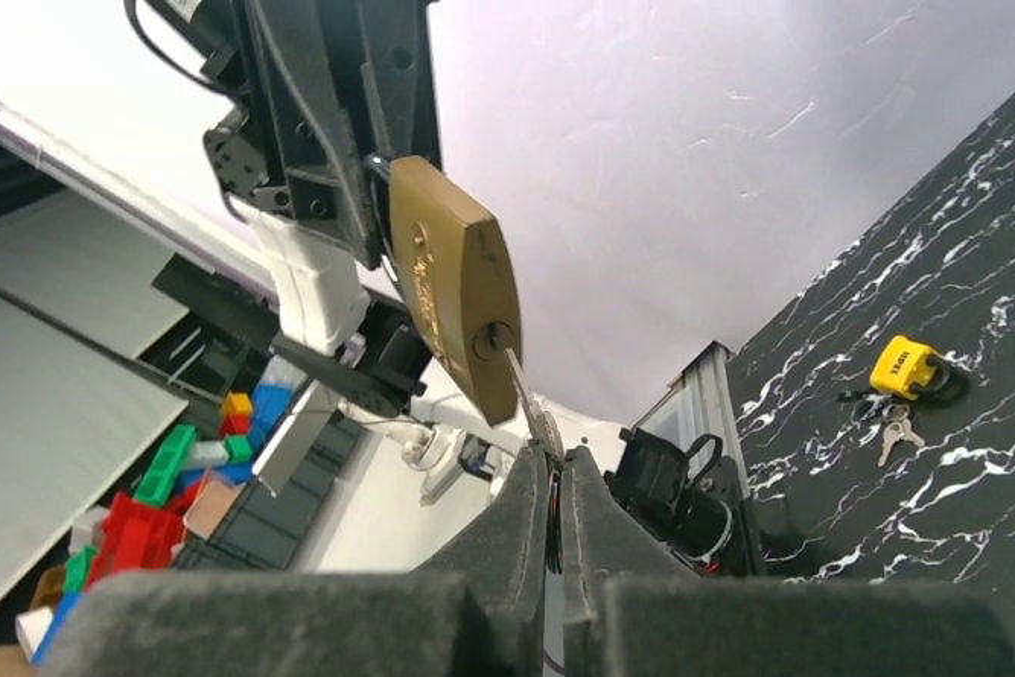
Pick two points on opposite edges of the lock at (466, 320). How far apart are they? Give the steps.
Physical size ≈ 7.8 cm
Edges: (428, 163), (493, 425)
Size in the image = √((493 − 428)² + (425 − 163)²) = 270 px
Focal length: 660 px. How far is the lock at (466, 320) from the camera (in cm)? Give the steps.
Distance from the camera = focal length × physical size ÷ size in the image = 660 × 7.8 ÷ 270 = 19.1 cm
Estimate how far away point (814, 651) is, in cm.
3.2
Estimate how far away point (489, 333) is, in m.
0.180
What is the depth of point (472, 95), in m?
0.750
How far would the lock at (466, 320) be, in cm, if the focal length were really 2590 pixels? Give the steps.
Distance from the camera = focal length × physical size ÷ size in the image = 2590 × 7.8 ÷ 270 = 74.8 cm
